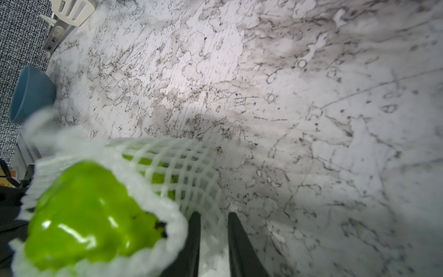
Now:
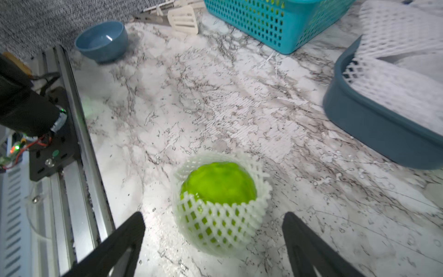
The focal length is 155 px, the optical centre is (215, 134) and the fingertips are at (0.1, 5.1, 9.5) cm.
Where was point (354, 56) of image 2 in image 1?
out of view
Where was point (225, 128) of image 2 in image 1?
[157, 88]
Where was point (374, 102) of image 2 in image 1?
out of view
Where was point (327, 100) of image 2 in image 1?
out of view
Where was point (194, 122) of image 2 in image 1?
[126, 110]
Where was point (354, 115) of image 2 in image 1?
out of view
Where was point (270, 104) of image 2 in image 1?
[193, 8]
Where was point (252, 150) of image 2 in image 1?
[195, 89]
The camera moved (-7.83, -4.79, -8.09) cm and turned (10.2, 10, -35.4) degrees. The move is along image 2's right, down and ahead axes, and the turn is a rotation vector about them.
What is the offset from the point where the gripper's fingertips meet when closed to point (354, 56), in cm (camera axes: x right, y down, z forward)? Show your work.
In image 1: out of view, so can't triangulate
Depth by eye: about 21.0 cm
Right of the camera: about 18.8 cm
Down from the camera: about -9.8 cm
From the fingertips = (right, down, depth) - fingertips = (18.8, -9.8, 21.0) - (0.1, 5.1, 9.5) = (18.7, -14.9, 11.5) cm
Between the fingers? no
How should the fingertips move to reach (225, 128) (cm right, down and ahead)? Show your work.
In image 1: (157, 88)
Lens distortion: small
With the camera's turn undone = (157, 88) rotated by (-10.2, -10, 35.4) degrees = (161, 80)
Shift in x = 161 - 225 = -64 px
Pixels from centre = 161 - 215 = -54 px
Depth = (focal length * move right - pixels from centre * move ahead) / shift = (155 * (-7.83) - (-54) * (-8.09)) / (-64) = (-1213.65 - 436.86) / (-64) = -1650.51 / (-64) = 25.8 cm
Right of the camera = (x - centre x) * depth / focal length = (225 - 215) * 25.8 / 155 = 1.7 cm
Down from the camera = (y - centre y) * depth / focal length = (128 - 134) * 25.8 / 155 = -1.0 cm
From the fingertips = (right, down, depth) - fingertips = (1.7, -1.0, 25.8) - (0.1, 5.1, 9.5) = (1.6, -6.1, 16.3) cm
Between the fingers? no
